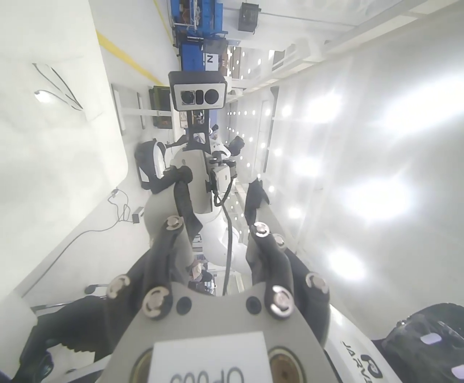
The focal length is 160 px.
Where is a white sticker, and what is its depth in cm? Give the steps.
Location: (207, 357)
Opposite edges: (151, 357), (268, 357)
Size in pixels = 268 - 151 = 117 px
Real size ~ 3.4 cm
Depth = focal length * real size / size in pixels = 160 * 3.4 / 117 = 4.6 cm
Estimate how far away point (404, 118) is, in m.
3.397
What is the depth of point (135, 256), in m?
2.180
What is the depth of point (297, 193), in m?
5.601
